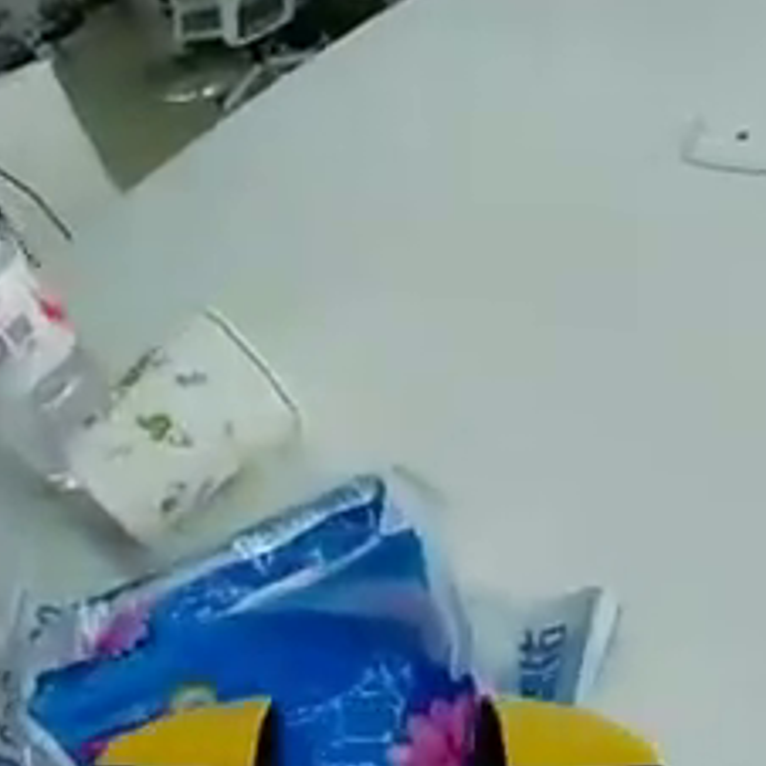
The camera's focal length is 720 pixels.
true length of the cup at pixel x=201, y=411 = 8 cm
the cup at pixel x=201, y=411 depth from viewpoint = 25 cm
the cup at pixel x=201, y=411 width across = 6 cm
